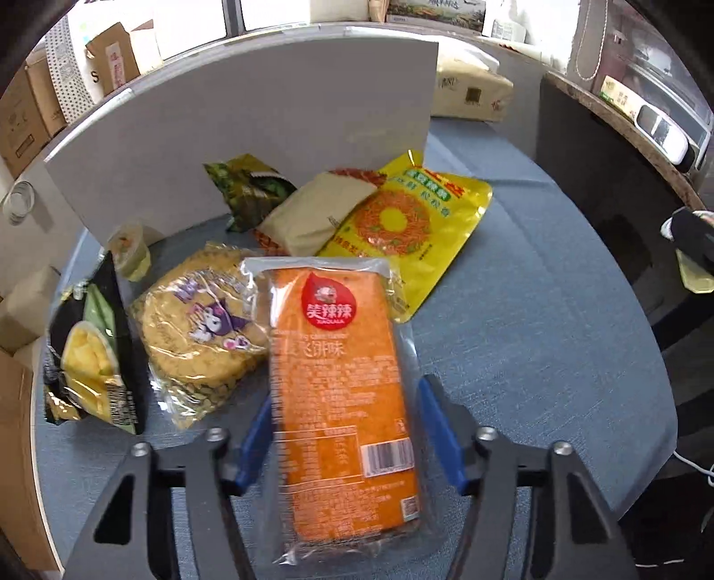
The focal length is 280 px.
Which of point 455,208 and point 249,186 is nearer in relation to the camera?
point 249,186

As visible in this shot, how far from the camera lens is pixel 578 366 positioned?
0.127 metres

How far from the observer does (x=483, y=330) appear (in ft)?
0.462

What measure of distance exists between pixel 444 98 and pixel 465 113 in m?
0.043

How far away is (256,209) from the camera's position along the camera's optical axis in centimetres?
15.5

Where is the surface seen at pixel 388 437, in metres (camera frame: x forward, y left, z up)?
(0.100, -0.014, -0.051)

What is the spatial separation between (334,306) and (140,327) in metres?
0.113

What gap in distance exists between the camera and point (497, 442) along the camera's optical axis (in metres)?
0.069

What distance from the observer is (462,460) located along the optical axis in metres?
0.066

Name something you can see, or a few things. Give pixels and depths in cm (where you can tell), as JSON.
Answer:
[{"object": "bench", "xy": [536, 339], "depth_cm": 13.7}, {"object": "round biscuit pack", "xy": [201, 326], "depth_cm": 12.2}, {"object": "yellow pouch", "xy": [415, 223], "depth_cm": 16.2}, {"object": "black chip bag", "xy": [89, 357]}, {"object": "orange packet", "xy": [339, 393], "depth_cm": 10.5}]

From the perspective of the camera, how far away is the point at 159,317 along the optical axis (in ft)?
0.403

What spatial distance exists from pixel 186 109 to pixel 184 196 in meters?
0.068

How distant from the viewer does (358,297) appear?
12.7 cm

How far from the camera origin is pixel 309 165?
0.178m

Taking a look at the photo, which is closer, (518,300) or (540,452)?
(540,452)

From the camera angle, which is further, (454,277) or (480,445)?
(454,277)

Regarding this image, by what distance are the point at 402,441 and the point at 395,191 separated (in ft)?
0.479

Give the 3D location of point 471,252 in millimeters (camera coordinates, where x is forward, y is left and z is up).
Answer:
(167, -79, 37)
